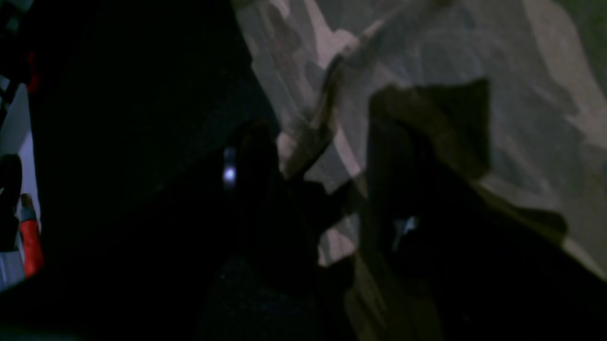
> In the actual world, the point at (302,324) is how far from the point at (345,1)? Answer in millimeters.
About 129 millimetres apart.
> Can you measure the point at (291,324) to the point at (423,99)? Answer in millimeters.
The distance is about 103 millimetres.
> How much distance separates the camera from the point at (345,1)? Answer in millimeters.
Depth: 115 millimetres.
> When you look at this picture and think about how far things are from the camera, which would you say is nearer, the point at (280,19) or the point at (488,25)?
Should be the point at (488,25).
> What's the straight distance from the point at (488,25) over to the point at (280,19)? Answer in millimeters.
They're about 90 millimetres apart.
